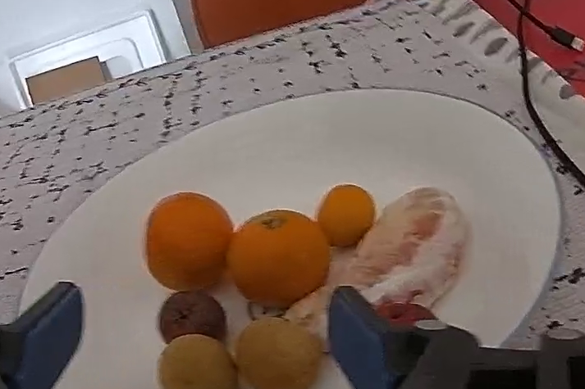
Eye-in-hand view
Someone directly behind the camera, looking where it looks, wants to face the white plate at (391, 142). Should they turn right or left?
right
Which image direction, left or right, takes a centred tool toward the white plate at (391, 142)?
right
